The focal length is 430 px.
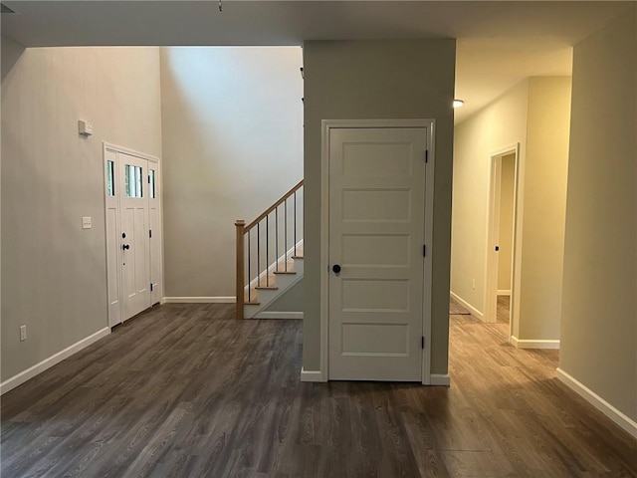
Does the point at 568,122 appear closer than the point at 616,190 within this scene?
No

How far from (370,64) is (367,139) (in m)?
0.56

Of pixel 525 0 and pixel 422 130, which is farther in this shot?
pixel 422 130

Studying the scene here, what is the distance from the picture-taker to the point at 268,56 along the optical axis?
6.24 m

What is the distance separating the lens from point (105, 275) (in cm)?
466

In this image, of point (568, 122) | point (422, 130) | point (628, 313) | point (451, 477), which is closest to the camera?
point (451, 477)

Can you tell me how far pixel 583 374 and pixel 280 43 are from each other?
11.0 feet

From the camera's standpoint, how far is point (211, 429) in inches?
104

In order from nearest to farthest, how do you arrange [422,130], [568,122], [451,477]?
[451,477] → [422,130] → [568,122]

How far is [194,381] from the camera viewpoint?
3402 mm

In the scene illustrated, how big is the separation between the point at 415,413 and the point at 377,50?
2.62m

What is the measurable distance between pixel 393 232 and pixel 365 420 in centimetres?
136

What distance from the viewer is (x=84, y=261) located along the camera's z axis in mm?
4270

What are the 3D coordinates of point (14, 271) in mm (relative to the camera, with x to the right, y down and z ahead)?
(-2348, 250, 3307)

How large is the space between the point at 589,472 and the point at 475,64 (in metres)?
3.12

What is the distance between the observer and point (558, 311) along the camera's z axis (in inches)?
168

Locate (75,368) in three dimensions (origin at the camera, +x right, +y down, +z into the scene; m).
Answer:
(-2.08, 1.11, 3.67)

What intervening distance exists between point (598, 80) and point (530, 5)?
846 millimetres

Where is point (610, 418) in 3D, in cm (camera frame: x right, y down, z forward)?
(190, 117, 279)

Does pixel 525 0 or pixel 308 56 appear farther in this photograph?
pixel 308 56

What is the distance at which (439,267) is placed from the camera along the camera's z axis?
329 centimetres

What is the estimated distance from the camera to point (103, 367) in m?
3.70

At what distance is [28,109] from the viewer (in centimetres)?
346
